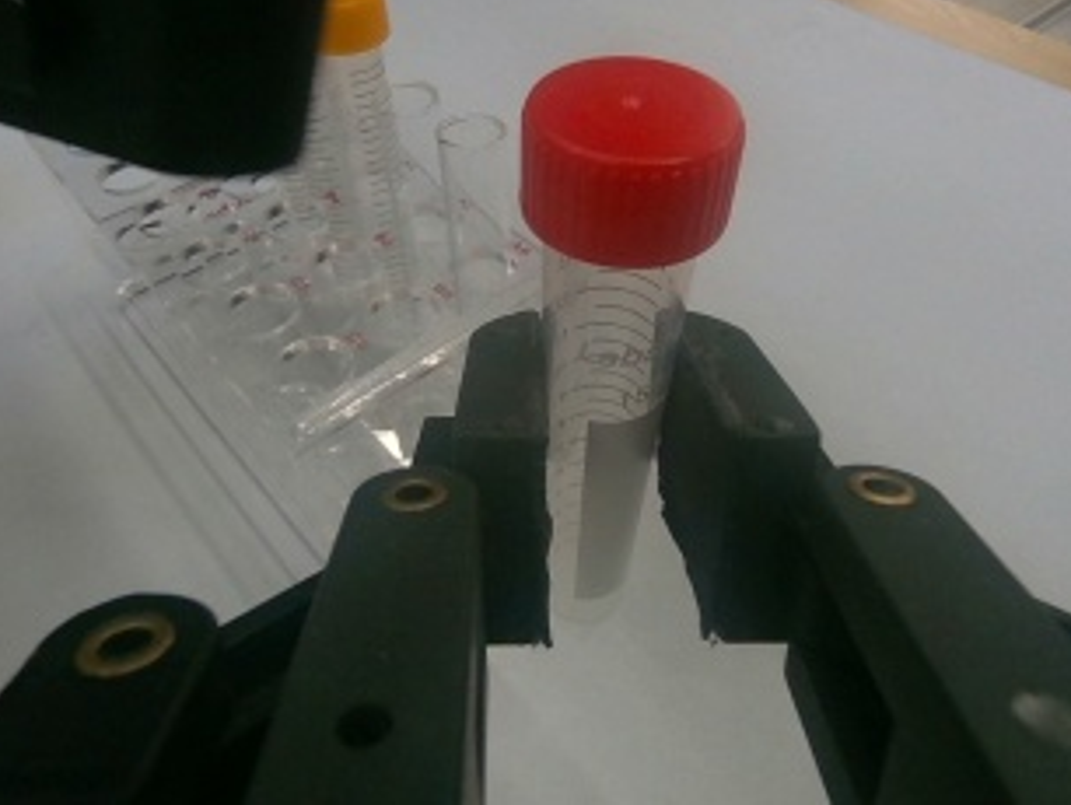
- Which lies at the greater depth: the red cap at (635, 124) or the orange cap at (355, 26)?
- the orange cap
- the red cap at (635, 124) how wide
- roughly 1.7cm
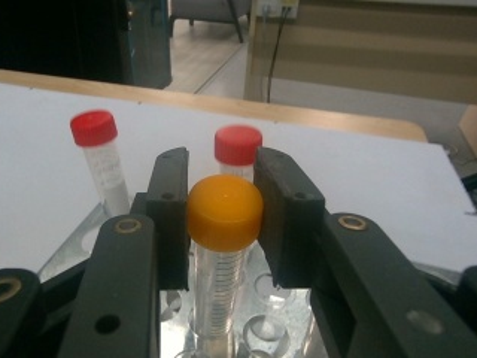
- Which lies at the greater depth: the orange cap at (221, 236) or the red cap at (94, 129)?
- the red cap
